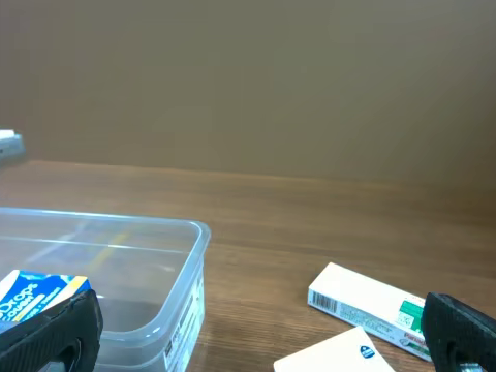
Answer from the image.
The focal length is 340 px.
1. How far does the container at 136,254 sit from the gripper fingertips? Tell me briefly.
Around 253 mm to the container at 136,254.
